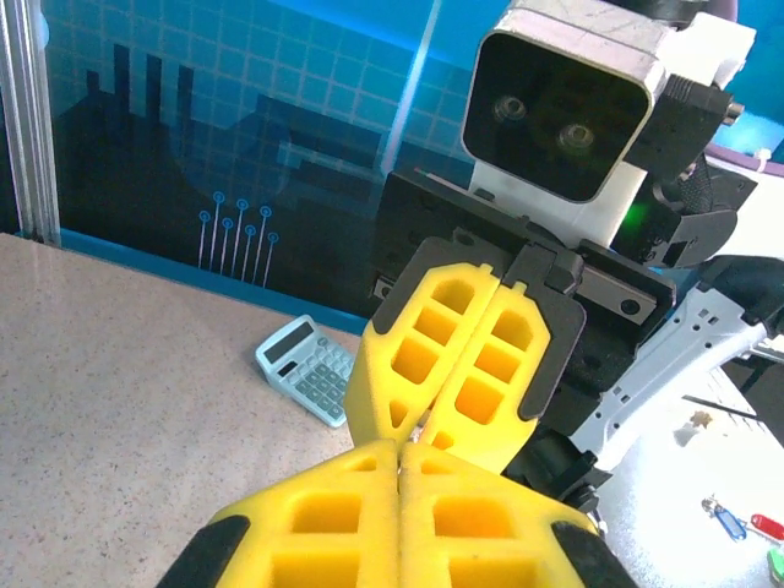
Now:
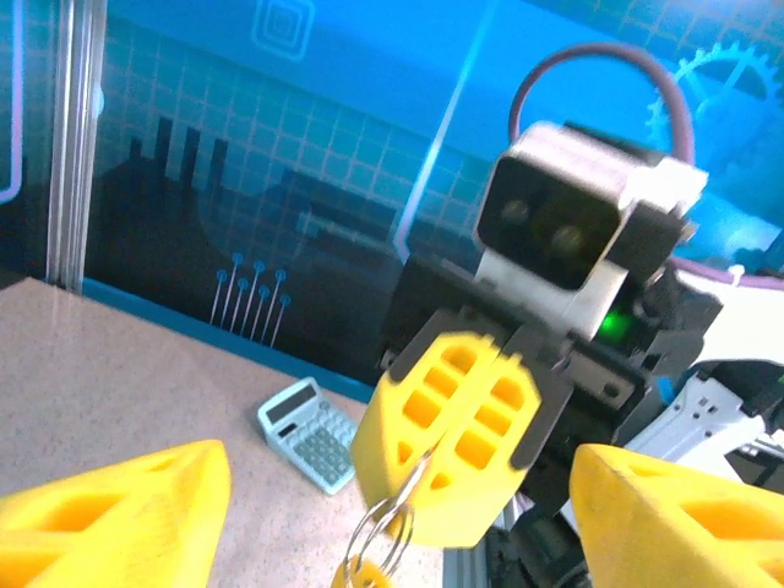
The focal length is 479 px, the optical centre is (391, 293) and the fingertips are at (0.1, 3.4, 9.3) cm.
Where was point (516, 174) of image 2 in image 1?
[506, 57]
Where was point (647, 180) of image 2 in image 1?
[679, 47]
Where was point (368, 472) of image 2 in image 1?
[361, 434]
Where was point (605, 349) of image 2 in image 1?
[623, 260]
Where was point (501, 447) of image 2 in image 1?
[508, 396]
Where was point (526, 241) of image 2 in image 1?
[524, 146]
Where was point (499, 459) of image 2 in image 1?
[505, 410]
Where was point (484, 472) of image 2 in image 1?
[490, 426]
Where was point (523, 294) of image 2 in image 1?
[525, 204]
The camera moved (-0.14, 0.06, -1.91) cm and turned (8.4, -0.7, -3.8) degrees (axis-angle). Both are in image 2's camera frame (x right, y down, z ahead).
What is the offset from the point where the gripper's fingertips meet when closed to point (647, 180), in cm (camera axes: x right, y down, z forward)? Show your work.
Match in image 1: (679, 47)
Lens distortion: small
With the camera's turn undone = (679, 47) rotated by (-8.4, 0.7, 3.8) degrees = (683, 147)
Parallax in x = 683 - 647 = 36 px
Pixels from centre = 683 - 391 = 292 px
Depth = (focal length × move right - pixels from centre × move ahead) / parallax = (479 × (-0.14) - 292 × (-1.91)) / 36 = (-67.06 - (-557.72)) / 36 = 490.66 / 36 = 13.6 cm
Right of the camera = (x - centre x) × depth / focal length = (647 - 391) × 13.6 / 479 = 7.3 cm
Down from the camera = (y - centre y) × depth / focal length = (180 - 293) × 13.6 / 479 = -3.2 cm
Offset = (right, down, depth) - fingertips = (7.3, -3.2, 13.6) - (0.1, 3.4, 9.3) = (7.2, -6.6, 4.3) cm
Would the fingertips close on that exact spot? no
